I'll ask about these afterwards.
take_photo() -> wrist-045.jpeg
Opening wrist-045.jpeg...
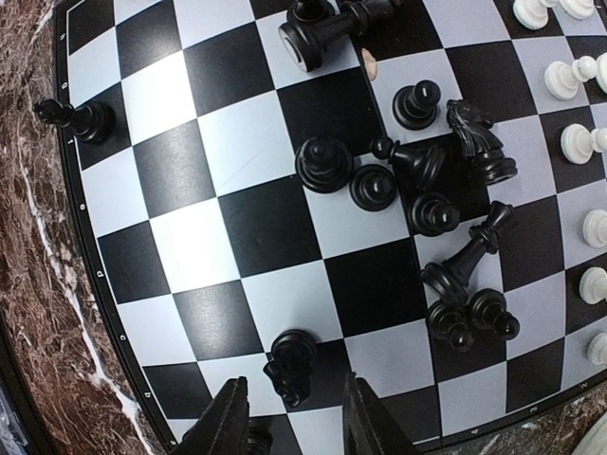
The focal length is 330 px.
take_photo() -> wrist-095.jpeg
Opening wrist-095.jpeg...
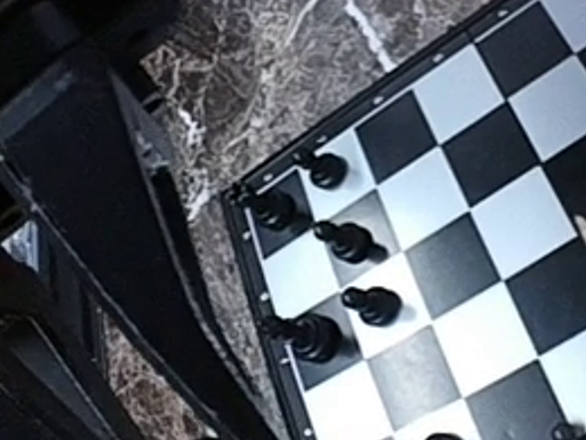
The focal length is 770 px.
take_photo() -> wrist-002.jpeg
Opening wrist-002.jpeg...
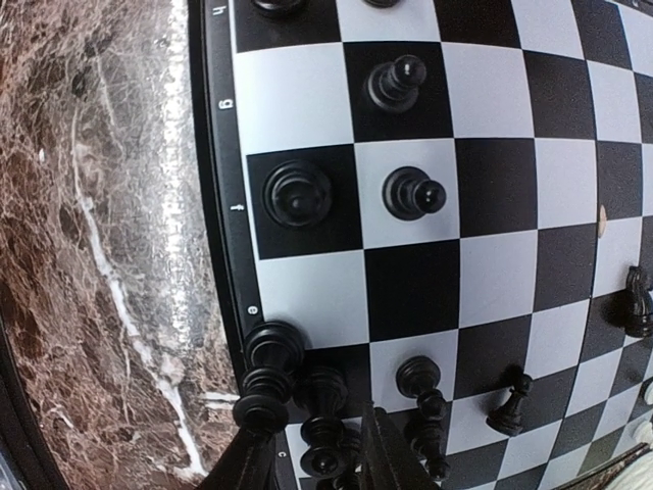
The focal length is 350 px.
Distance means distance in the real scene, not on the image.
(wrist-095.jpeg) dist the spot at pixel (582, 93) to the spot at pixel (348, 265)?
11.5 cm
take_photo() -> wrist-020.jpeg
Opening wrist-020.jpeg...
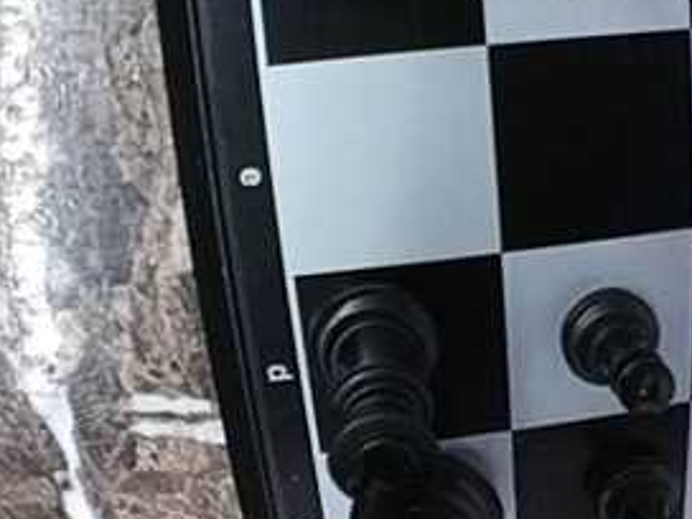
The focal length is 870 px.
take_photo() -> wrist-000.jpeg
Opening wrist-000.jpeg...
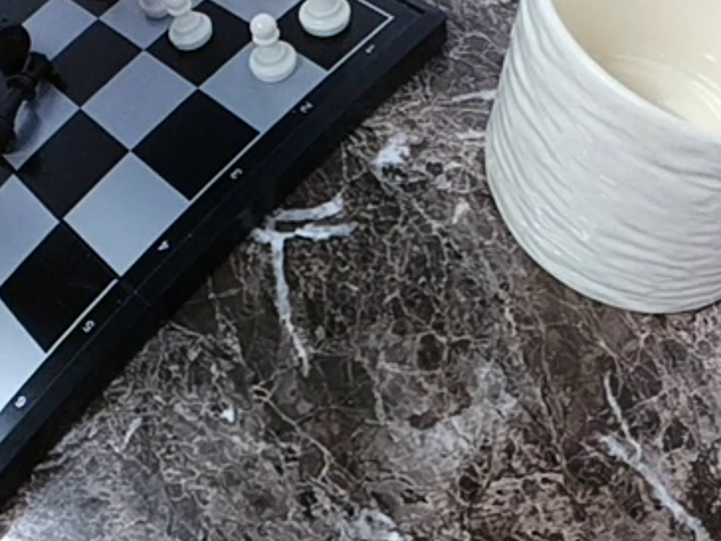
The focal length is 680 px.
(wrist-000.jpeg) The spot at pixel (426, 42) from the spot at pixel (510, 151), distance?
6.8 cm
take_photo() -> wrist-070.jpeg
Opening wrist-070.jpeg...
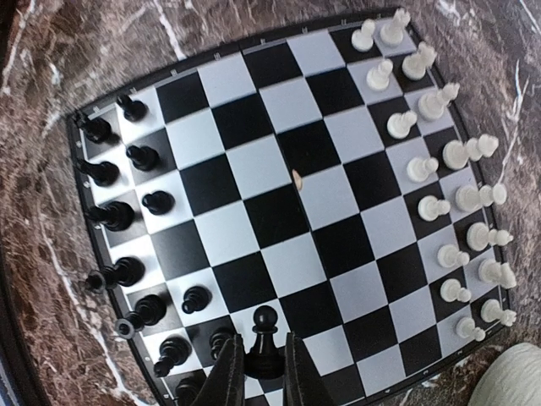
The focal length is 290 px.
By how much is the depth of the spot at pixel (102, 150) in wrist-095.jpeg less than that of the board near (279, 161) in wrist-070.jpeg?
5.9 cm
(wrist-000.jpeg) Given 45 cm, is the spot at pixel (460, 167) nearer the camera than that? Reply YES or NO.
YES
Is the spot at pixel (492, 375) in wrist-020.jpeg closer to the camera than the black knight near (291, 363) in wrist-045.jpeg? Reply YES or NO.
NO
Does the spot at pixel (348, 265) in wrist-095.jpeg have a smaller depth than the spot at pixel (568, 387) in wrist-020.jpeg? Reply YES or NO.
NO
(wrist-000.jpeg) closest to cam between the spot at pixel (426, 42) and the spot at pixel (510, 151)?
the spot at pixel (510, 151)
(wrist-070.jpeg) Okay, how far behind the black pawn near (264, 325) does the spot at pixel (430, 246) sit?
8.1 cm
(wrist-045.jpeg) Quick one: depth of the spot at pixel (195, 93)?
11.4 cm
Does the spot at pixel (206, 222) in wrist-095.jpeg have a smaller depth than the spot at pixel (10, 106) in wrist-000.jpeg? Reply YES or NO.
NO
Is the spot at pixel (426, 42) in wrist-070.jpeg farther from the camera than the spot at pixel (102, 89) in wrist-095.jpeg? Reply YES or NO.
YES
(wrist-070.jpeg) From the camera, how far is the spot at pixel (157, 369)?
13.5 cm
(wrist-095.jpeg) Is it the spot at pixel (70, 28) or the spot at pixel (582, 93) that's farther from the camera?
the spot at pixel (582, 93)
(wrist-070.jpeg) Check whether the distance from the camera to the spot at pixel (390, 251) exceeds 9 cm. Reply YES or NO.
YES
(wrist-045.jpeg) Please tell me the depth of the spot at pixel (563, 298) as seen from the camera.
10.2 cm
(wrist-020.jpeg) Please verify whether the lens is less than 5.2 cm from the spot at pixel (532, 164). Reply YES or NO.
NO
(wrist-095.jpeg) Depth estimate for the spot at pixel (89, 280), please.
11.8 cm
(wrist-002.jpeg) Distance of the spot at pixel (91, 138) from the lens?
11.0 cm
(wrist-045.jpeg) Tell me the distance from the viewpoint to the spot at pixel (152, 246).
12.4 cm
